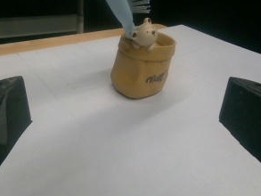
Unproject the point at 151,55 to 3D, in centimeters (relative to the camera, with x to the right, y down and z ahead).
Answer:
(2.5, -5.2, 23.9)

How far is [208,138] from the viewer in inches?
9.27

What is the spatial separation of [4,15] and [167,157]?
1646mm

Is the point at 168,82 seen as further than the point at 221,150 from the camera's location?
Yes

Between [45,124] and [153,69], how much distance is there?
149mm

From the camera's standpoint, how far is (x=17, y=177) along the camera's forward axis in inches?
6.14

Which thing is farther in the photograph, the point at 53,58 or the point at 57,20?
the point at 57,20

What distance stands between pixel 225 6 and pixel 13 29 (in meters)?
1.47

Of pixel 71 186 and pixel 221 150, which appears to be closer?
pixel 71 186

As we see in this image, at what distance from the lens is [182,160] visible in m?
0.20

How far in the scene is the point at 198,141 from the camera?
230mm

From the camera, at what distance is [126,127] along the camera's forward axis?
0.23 meters

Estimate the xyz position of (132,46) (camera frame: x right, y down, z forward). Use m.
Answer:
(0.002, -0.063, 0.237)

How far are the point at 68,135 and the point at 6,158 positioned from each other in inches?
2.41

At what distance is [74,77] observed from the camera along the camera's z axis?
0.30 meters

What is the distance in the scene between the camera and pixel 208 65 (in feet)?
1.36

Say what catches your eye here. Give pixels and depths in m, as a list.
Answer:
- pot (142,70): 0.248 m

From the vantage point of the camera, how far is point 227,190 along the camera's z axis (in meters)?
0.18
